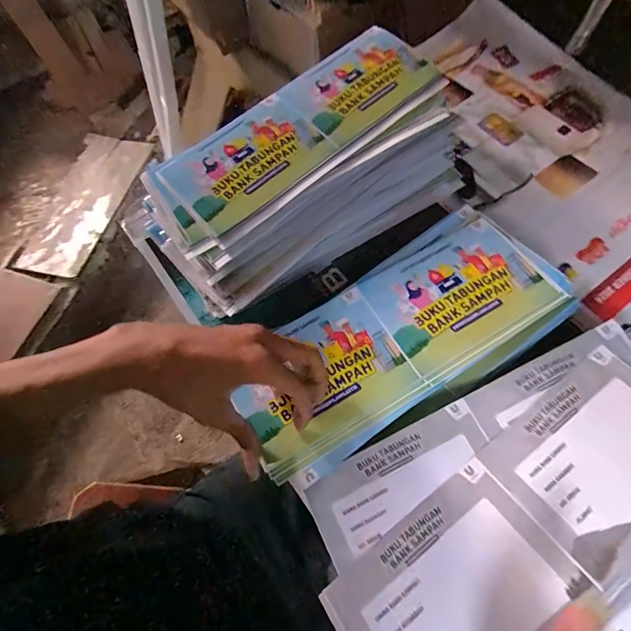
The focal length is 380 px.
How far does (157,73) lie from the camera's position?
1036 millimetres

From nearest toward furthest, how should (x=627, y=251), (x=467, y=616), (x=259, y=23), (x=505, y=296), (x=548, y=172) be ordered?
(x=467, y=616), (x=505, y=296), (x=627, y=251), (x=548, y=172), (x=259, y=23)

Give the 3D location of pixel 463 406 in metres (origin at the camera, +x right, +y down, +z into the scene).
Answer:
(0.126, 0.077, 0.325)

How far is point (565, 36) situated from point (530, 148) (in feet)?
0.570

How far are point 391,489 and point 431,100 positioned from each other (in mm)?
388

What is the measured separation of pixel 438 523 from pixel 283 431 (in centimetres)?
13.9

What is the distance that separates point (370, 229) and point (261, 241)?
141 millimetres

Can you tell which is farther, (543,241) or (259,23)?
(259,23)

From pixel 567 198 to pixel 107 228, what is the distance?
1.284m

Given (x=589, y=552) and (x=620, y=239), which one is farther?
(x=620, y=239)

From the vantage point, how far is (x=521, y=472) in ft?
0.973

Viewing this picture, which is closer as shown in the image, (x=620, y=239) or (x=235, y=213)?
(x=235, y=213)

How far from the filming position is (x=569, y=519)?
0.901ft

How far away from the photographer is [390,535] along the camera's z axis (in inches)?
11.44

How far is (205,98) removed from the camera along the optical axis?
1066mm

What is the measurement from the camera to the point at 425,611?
26.3 centimetres

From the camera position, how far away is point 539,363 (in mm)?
333

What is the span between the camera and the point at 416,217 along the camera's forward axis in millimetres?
451

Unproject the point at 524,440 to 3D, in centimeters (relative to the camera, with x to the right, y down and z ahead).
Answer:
(16.9, 10.1, 30.9)

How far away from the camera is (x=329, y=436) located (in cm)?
32.2

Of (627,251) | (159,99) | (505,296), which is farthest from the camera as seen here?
(159,99)

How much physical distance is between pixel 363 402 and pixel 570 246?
0.302 meters

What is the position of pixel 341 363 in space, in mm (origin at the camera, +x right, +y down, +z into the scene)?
(24, 44, 348)
